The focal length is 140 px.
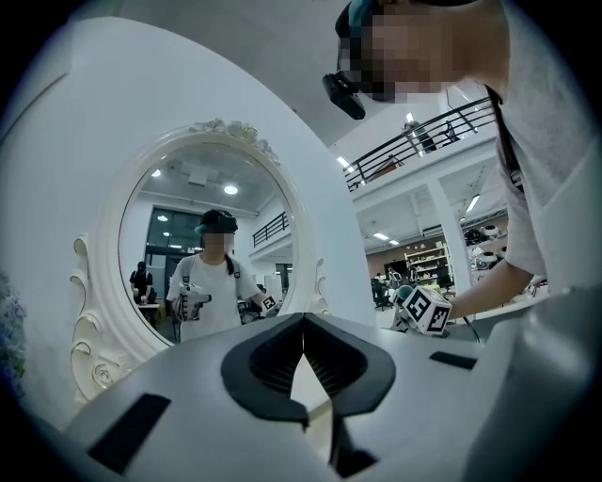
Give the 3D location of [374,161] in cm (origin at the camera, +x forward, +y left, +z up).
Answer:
(298.2, -181.2, 199.3)

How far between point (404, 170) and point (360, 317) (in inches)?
110.50

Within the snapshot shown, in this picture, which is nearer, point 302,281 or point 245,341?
point 245,341

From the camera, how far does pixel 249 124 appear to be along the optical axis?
380 millimetres

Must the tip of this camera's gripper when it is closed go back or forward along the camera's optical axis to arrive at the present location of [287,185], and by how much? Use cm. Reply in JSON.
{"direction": "forward", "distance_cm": 35.9}

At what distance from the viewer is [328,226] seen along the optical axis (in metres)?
0.62

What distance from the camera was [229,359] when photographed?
1.81 inches

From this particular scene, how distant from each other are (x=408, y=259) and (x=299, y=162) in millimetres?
6657

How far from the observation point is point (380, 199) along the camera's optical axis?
2.60 m

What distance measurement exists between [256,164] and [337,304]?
1.894 feet

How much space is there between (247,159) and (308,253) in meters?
0.37

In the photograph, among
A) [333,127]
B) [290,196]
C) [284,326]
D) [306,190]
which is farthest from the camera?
[333,127]

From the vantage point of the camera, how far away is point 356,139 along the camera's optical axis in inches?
144.91

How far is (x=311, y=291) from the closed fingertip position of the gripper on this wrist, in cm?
31.3

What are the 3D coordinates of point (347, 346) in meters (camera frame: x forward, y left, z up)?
(0.058, -0.022, -0.051)

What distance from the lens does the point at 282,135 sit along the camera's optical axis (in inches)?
22.43

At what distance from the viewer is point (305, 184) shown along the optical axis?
1.864 feet

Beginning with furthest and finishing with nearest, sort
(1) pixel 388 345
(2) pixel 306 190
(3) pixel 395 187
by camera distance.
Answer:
1. (3) pixel 395 187
2. (2) pixel 306 190
3. (1) pixel 388 345

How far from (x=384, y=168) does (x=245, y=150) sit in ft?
10.95

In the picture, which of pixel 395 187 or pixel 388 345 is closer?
pixel 388 345

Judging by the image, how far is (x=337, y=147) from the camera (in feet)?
13.17

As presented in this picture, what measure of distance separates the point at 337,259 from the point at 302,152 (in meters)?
0.56

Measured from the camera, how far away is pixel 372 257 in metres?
5.84

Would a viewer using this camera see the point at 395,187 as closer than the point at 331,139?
Yes

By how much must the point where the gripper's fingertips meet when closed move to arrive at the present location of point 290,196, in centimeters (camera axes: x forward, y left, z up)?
(36.5, 4.6, 21.3)

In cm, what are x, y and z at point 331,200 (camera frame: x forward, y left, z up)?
(74.5, -16.6, 22.6)

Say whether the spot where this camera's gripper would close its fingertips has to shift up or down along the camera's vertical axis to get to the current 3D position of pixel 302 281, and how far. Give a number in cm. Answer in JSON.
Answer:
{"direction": "down", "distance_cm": 6.1}
